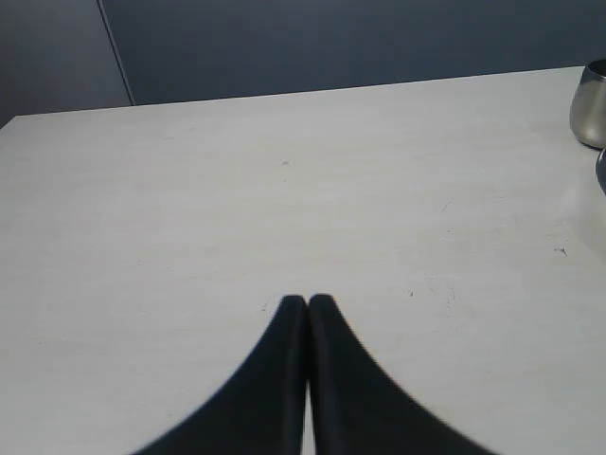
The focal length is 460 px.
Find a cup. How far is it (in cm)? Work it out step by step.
Location: (589, 104)
Endpoints: (587, 64), (587, 145)
Apparent span = 145 - 64 = 81 px
Physical span ≈ 8.6 cm
Depth = focal length · physical span / apparent span = 460 · 8.6 / 81 = 48.8 cm
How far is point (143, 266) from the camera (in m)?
0.41
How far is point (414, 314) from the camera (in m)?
0.34
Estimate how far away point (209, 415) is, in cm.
6.7
